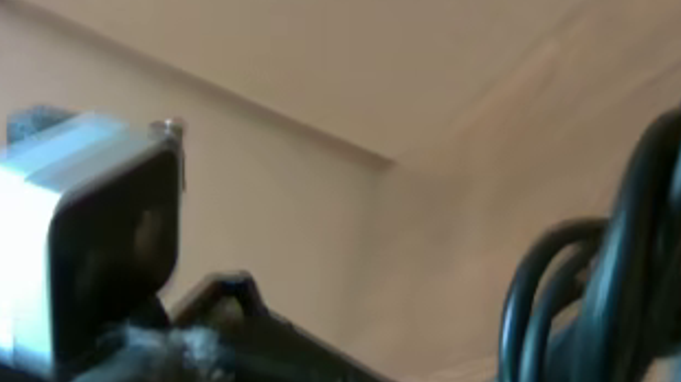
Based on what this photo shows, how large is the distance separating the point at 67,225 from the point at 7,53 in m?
1.08

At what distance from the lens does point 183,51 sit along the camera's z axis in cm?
107.1

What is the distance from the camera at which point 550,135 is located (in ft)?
2.38

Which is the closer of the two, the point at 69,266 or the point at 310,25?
the point at 69,266

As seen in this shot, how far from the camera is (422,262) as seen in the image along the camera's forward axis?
92.7 cm

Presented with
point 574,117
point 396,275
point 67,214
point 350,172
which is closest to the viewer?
point 67,214

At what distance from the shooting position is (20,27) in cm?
112.9

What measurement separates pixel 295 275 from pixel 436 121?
327mm

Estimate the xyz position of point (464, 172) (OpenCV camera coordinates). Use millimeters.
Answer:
(160, -24, 901)

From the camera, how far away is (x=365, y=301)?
3.553ft

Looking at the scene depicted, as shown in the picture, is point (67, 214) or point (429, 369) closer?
point (67, 214)

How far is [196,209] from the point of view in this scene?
3.703ft

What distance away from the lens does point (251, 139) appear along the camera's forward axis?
1.19 meters

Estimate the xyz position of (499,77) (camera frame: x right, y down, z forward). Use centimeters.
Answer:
(20.7, -14.5, 89.5)

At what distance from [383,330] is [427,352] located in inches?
5.85

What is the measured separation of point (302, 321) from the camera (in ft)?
3.70

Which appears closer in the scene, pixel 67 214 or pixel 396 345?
pixel 67 214

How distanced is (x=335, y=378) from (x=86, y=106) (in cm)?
102.9

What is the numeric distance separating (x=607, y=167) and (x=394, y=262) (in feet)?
1.49

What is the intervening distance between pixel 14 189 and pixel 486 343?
0.62m

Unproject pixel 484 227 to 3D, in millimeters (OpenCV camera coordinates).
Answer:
(164, 41, 799)

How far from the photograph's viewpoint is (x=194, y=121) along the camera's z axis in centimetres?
116.4

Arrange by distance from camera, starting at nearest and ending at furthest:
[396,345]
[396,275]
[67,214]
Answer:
[67,214] → [396,345] → [396,275]
